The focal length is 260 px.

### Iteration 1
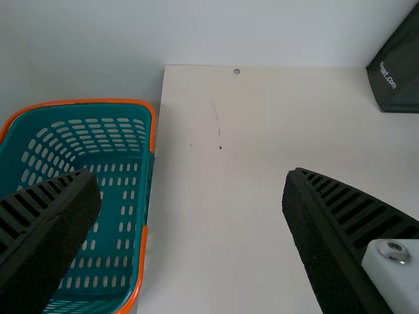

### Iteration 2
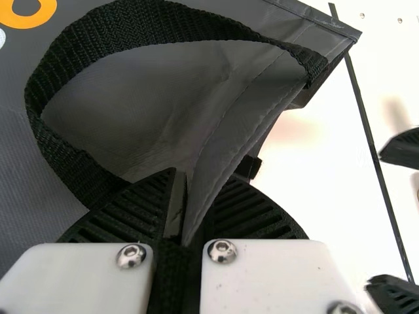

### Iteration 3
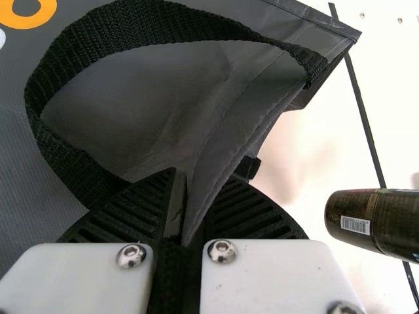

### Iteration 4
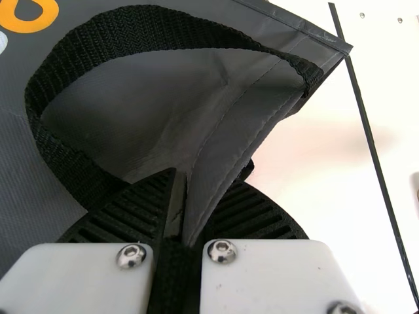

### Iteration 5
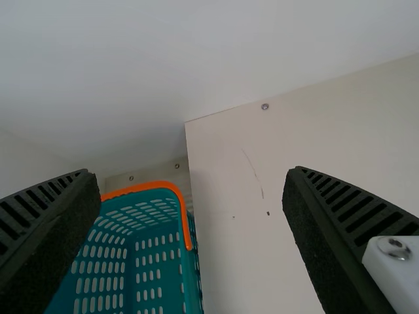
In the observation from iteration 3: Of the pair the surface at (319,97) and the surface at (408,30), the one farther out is the surface at (408,30).
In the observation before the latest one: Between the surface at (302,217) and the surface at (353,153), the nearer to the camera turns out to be the surface at (302,217).
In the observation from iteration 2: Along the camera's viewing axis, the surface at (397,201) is 47 cm out.
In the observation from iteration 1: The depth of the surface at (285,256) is 42 cm.
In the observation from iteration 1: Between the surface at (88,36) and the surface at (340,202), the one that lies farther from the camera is the surface at (88,36).
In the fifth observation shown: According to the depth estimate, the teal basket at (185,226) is 39 cm from the camera.
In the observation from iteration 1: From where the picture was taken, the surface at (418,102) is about 52 cm away.
